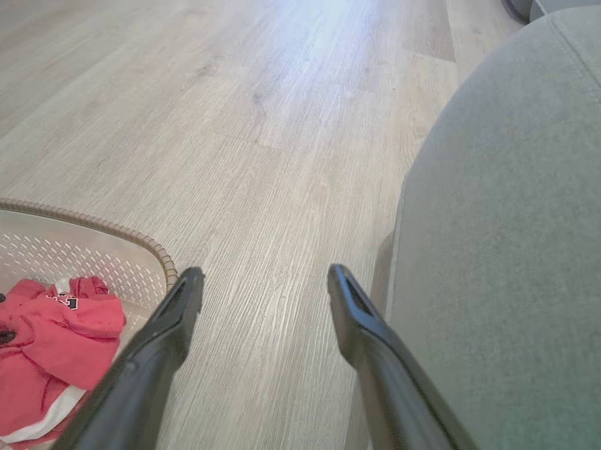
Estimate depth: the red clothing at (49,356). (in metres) About 0.261 m from the camera.
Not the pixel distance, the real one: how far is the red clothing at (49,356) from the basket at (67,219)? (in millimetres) My estimate is 130 mm.
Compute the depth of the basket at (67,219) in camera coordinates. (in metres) Roughly 0.282 m.
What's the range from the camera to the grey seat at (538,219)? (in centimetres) Its depth is about 16.7 cm.
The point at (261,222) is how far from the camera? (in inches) Estimated at 20.3 in.
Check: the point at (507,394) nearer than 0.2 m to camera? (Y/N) Y
